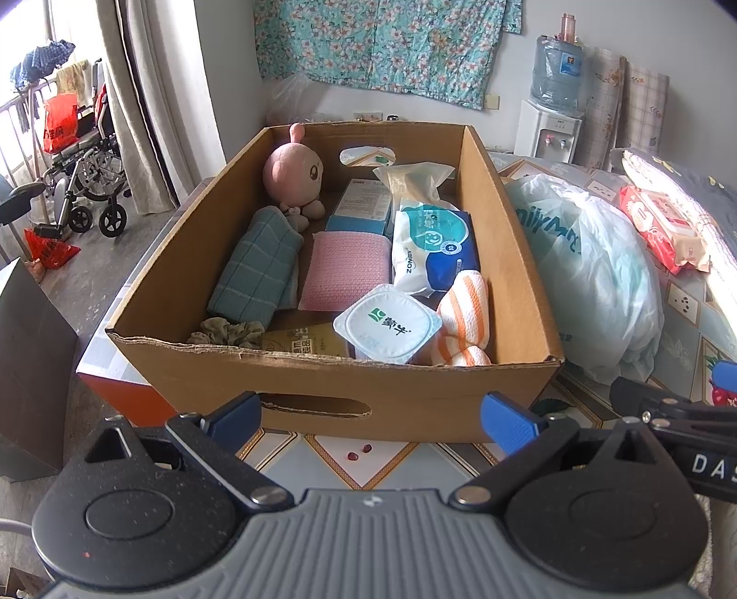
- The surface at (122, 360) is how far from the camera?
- 36.9 cm
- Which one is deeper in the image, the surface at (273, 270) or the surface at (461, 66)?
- the surface at (461, 66)
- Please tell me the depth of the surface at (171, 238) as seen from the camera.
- 25.5 cm
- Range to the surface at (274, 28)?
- 152.6 cm
